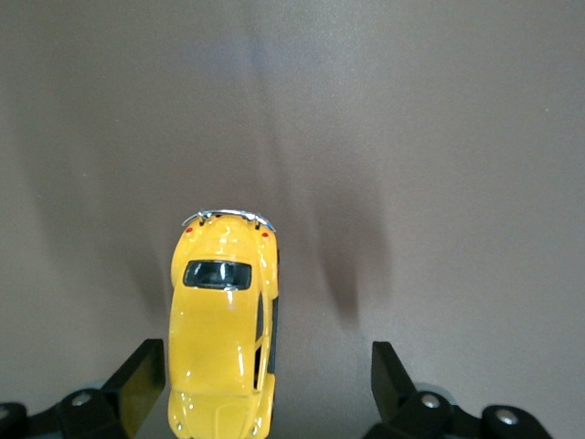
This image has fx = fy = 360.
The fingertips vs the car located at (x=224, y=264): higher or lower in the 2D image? lower
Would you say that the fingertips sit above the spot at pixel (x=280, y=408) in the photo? yes
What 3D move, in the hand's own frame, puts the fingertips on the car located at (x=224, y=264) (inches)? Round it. left by 1 inch; up by 2 inches; back by 1 inch
